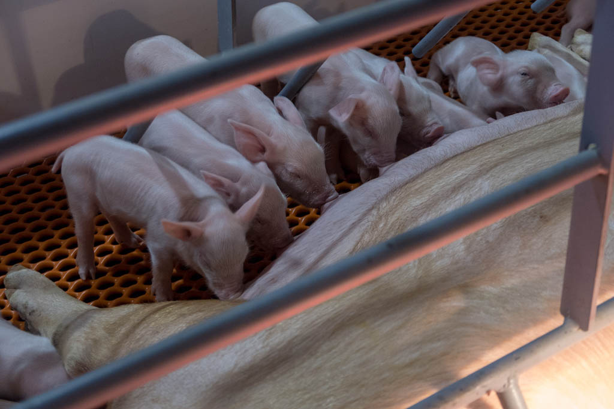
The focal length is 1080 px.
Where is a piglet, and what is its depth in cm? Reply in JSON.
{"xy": [246, 122], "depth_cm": 129.7}
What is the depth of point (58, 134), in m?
0.657
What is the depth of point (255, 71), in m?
0.683
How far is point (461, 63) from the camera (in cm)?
150.1
